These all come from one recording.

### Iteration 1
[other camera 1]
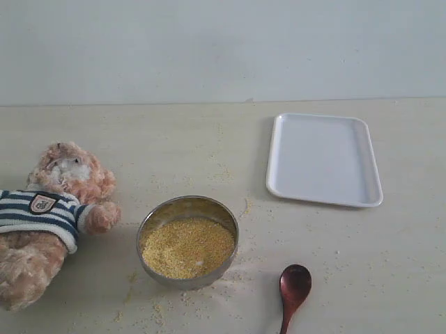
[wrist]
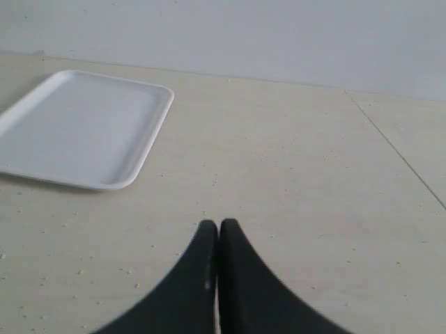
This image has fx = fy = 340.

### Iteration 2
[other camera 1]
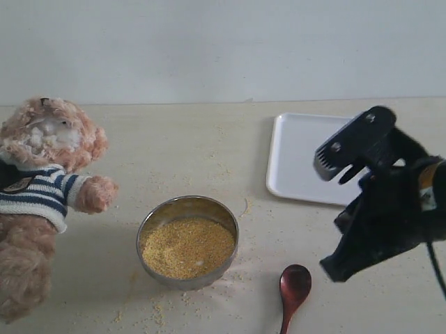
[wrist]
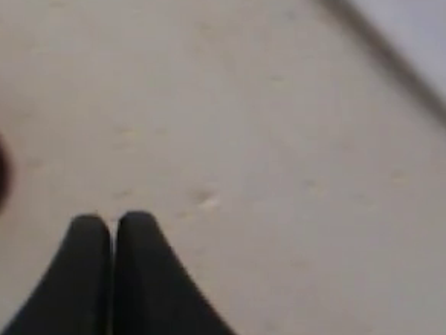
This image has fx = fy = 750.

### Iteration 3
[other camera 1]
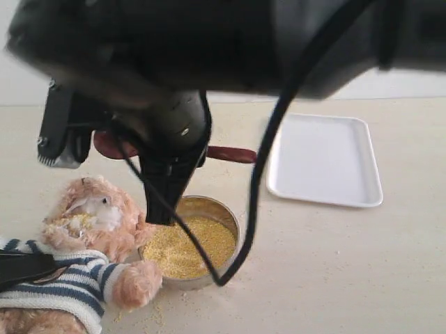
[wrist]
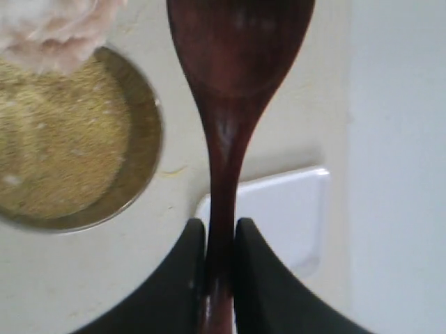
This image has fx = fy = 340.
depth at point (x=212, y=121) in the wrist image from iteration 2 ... 264 millimeters
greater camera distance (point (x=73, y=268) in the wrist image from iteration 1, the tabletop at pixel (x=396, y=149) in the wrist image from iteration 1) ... the tabletop at pixel (x=396, y=149) in the wrist image from iteration 1
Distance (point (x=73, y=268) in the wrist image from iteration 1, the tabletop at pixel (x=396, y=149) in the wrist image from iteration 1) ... 482 millimeters
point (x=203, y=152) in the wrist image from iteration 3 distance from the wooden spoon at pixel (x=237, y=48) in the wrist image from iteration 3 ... 289 millimeters
